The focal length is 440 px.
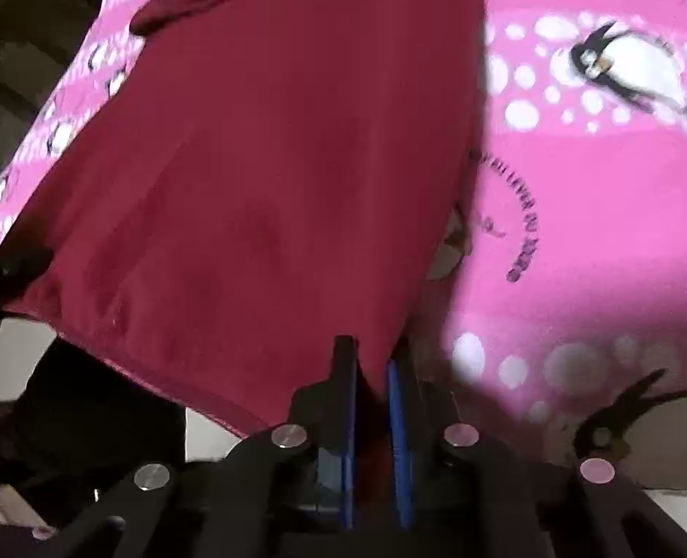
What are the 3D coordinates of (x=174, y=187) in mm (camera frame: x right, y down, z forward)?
(-97, -51, 234)

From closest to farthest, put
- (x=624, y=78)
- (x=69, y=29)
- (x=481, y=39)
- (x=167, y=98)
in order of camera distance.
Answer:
(x=624, y=78) < (x=481, y=39) < (x=167, y=98) < (x=69, y=29)

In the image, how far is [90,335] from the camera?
0.703ft

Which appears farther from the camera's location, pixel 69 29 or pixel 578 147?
pixel 69 29

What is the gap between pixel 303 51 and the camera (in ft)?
0.775

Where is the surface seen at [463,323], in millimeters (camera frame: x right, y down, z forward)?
(40, 15, 143)

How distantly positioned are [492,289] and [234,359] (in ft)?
0.344

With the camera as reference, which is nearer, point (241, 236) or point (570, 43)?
point (570, 43)

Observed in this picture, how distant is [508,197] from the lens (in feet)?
0.483

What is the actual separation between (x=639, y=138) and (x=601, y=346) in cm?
7.7

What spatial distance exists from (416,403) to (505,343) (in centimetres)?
5.4

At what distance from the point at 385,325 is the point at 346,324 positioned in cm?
3.4

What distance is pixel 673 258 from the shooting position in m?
0.112

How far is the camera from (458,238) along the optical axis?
15.3cm

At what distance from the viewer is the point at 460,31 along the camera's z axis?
16.7cm

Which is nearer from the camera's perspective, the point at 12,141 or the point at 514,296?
the point at 514,296

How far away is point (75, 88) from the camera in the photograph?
476 mm

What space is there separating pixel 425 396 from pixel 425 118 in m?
0.106

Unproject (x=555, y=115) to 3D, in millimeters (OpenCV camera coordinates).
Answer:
(81, -61, 145)

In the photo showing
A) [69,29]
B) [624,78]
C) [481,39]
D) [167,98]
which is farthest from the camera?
[69,29]

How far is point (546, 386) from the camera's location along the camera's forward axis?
12.3 centimetres

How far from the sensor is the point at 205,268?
0.200 m

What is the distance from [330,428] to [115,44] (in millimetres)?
582
